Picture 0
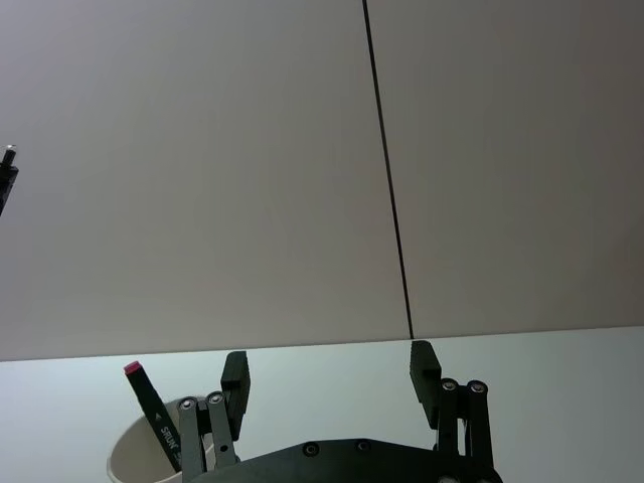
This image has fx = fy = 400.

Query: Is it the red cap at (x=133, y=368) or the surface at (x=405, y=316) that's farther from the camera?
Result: The surface at (x=405, y=316)
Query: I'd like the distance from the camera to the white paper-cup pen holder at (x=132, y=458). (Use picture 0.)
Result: 318 mm
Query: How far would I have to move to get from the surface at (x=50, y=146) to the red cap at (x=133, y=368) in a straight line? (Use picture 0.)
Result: 386 mm
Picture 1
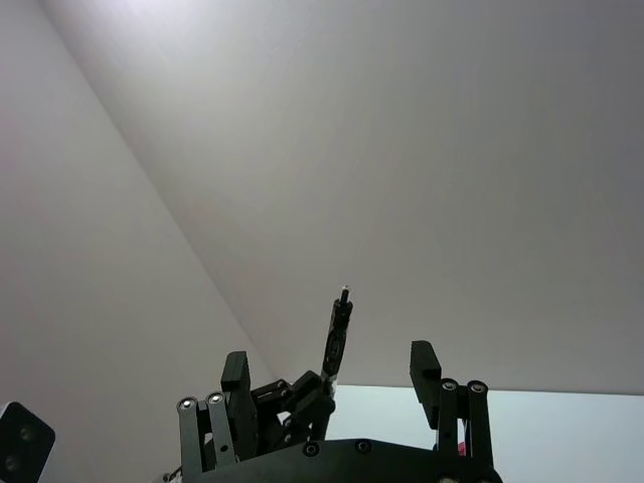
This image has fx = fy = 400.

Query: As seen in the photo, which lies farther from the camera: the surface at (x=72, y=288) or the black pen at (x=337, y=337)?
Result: The surface at (x=72, y=288)
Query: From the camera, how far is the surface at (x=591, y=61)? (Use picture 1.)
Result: 346 mm
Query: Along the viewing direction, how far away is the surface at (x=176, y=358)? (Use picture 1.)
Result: 913 mm
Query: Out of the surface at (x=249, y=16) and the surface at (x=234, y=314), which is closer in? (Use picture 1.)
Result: The surface at (x=249, y=16)
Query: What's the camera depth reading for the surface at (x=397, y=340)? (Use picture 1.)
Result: 689 mm
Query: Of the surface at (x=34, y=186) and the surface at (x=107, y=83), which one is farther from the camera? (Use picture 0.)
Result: The surface at (x=34, y=186)
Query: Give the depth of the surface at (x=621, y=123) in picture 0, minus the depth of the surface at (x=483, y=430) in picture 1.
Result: 270 mm
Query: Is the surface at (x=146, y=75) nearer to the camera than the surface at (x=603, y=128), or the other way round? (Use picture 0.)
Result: The surface at (x=603, y=128)
